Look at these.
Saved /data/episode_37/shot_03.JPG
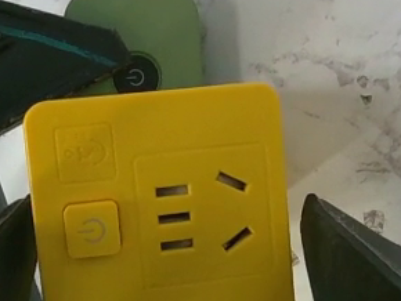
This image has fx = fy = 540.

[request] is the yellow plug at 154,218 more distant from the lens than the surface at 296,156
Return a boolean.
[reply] False
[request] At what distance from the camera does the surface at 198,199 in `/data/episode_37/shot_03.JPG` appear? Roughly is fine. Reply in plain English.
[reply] The surface at 198,199 in `/data/episode_37/shot_03.JPG` is at a depth of 12 centimeters.
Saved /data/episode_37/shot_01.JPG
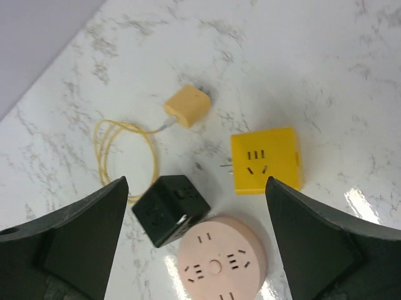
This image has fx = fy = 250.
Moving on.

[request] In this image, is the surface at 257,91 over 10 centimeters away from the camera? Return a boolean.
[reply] True
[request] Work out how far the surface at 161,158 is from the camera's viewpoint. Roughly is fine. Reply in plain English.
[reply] From the lens, the surface at 161,158 is about 35 centimeters away.
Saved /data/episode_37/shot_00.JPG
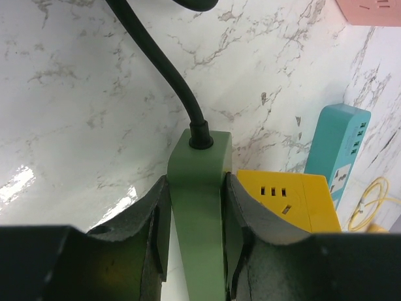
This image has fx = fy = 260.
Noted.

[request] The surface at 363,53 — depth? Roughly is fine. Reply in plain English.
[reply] The surface at 363,53 has a depth from the camera of 27 centimeters.
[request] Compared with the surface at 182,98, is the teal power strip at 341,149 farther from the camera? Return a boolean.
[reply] True
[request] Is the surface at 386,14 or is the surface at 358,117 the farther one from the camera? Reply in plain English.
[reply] Of the surface at 386,14 and the surface at 358,117, the one sitting further away is the surface at 358,117.
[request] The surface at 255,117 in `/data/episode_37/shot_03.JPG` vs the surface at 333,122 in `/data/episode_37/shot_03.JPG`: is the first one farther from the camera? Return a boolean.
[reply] False
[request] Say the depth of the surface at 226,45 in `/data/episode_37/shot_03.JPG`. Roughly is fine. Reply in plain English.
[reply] From where the picture was taken, the surface at 226,45 in `/data/episode_37/shot_03.JPG` is about 20 centimeters away.
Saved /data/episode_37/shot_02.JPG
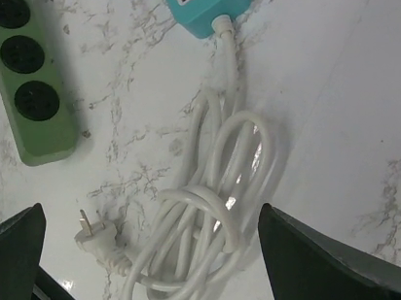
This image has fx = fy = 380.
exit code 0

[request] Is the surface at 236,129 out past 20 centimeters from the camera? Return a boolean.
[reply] True
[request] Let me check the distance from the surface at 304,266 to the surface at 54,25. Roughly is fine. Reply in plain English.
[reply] The surface at 304,266 and the surface at 54,25 are 34 centimeters apart.
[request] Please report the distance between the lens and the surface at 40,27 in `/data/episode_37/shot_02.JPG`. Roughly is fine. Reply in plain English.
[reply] Measured from the camera, the surface at 40,27 in `/data/episode_37/shot_02.JPG` is 33 centimeters away.
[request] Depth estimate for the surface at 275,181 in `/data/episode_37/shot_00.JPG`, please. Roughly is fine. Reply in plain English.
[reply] Seen from the camera, the surface at 275,181 in `/data/episode_37/shot_00.JPG` lies at a depth of 18 centimeters.
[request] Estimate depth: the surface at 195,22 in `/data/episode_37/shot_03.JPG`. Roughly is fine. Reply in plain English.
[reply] The photo places the surface at 195,22 in `/data/episode_37/shot_03.JPG` at a depth of 18 centimeters.
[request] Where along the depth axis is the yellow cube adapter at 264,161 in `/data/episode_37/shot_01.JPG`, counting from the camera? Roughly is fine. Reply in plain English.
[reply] The yellow cube adapter at 264,161 in `/data/episode_37/shot_01.JPG` sits 22 centimeters from the camera.
